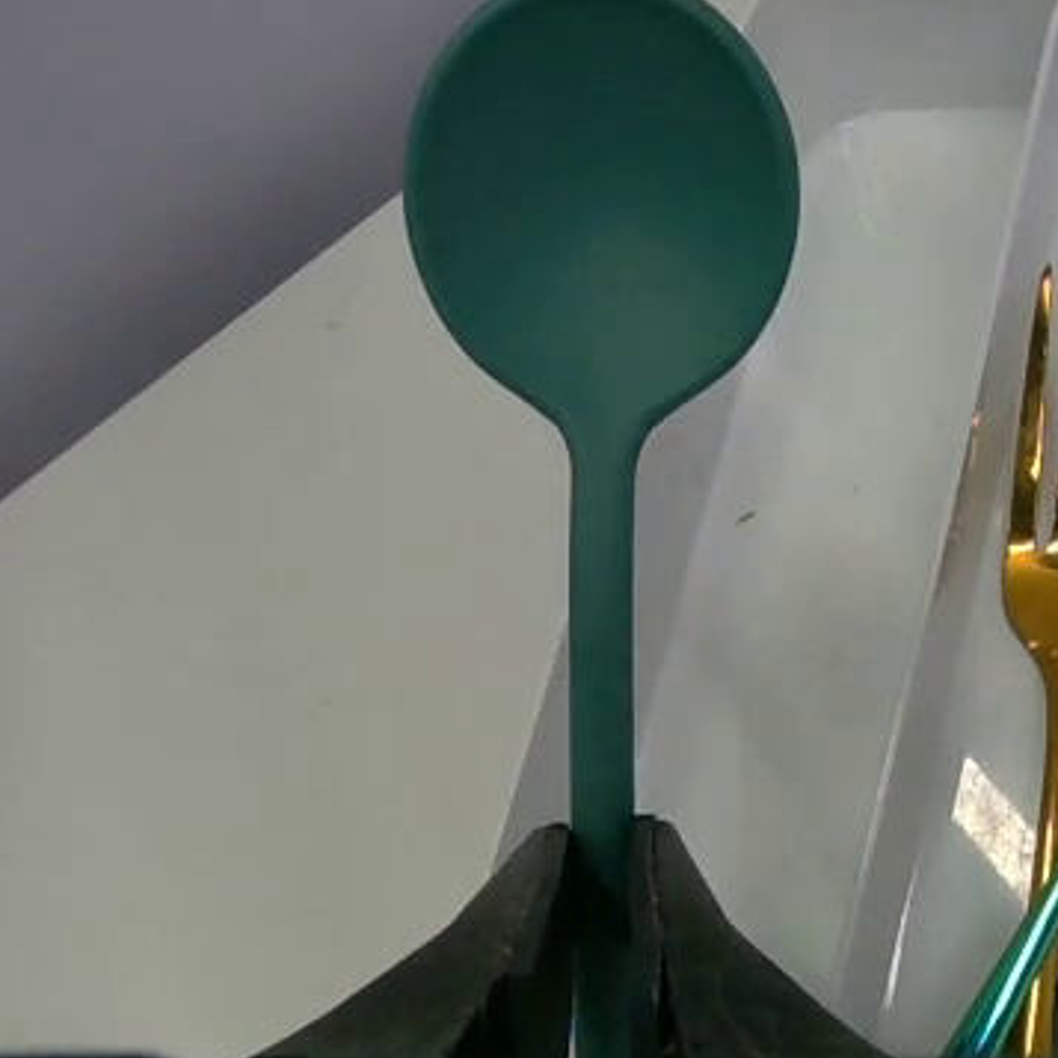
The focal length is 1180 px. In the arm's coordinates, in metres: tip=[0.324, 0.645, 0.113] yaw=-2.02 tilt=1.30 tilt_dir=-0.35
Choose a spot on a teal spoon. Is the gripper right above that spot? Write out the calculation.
Teal spoon: pixel (603, 244)
Going straight down, the gripper lands at: (604, 847)
Offset right in the picture ≈ 0.018 m
Offset up in the picture ≈ 0.052 m
Picture right, in the arm's axes = (cos(yaw), sin(yaw)) = (cos(-2.02), sin(-2.02)) = (-0.434, -0.901)
Picture up, in the arm's axes = (-sin(yaw), cos(yaw)) = (0.901, -0.434)
Move = offset right × picture right + offset up × picture up = 0.018 × (-0.434, -0.901) + 0.052 × (0.901, -0.434) = (0.039, -0.039) m
Goal = tip + move = (0.324, 0.645) + (0.039, -0.039) = (0.363, 0.606) m
Length of the move = √(0.039² + (-0.039)²) = 0.055 m
Lined up (within 0.02 m)? 0.055 ≥ 0.02, so no
